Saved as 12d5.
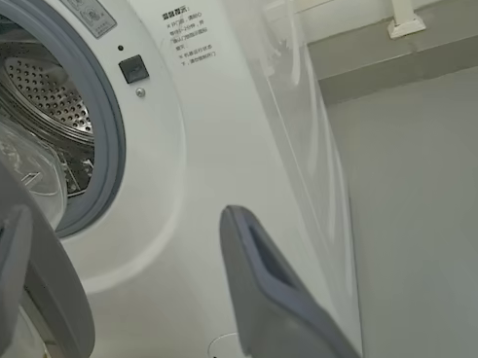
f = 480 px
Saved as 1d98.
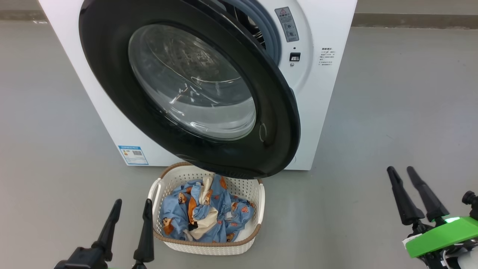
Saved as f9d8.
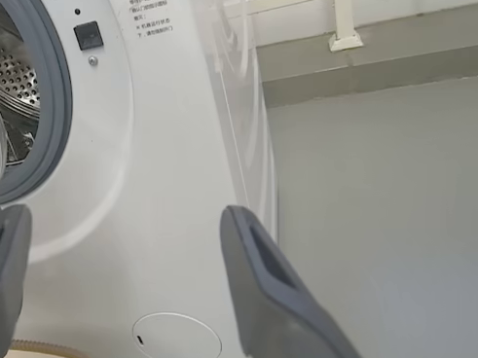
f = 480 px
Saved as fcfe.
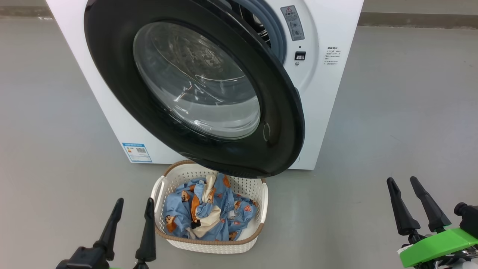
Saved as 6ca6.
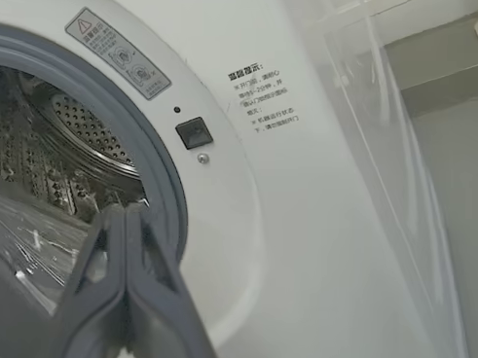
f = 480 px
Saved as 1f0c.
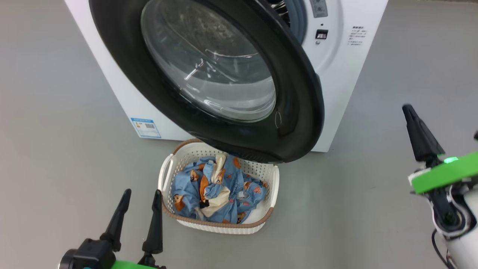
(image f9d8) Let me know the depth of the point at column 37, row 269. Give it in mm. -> 515mm
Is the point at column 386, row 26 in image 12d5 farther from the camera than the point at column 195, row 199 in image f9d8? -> yep
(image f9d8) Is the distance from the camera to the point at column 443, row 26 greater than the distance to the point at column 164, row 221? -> yep
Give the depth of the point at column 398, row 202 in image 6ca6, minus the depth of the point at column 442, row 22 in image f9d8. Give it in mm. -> -809mm
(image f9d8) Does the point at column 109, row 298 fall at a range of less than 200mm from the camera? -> nope
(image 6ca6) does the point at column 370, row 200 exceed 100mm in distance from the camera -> yep
